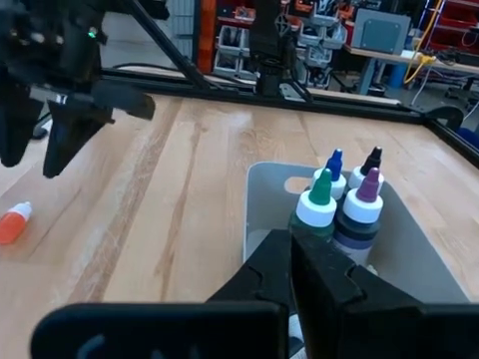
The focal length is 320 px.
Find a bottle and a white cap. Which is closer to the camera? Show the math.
Bottle: pixel (9, 227), depth ≈ 28.6 cm
White cap: pixel (314, 214), depth ≈ 23.0 cm
Depths: 23.0 < 28.6
Closer to the camera: white cap
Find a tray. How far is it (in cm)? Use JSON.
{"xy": [406, 259], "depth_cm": 26.2}
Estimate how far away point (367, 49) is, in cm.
210.6
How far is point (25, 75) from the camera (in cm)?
25.3
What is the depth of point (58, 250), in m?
0.285
